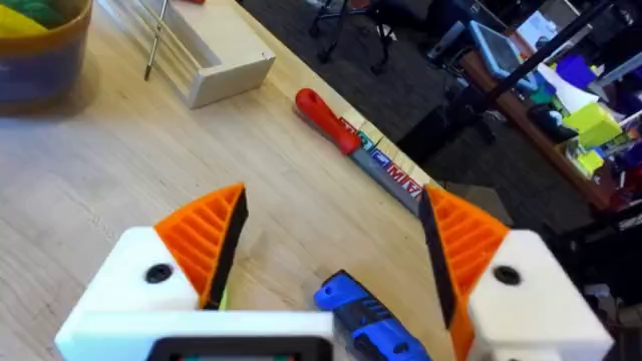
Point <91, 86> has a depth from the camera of 360 millimeters.
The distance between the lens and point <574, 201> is 3019 millimeters.
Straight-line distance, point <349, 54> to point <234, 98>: 2179 millimeters.
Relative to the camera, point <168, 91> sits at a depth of 405 millimeters.
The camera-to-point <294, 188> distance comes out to 422 millimeters.
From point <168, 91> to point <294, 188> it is 175 millimeters.
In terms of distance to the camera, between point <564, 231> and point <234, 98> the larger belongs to point <564, 231>.
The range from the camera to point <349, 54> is 2486 millimeters.
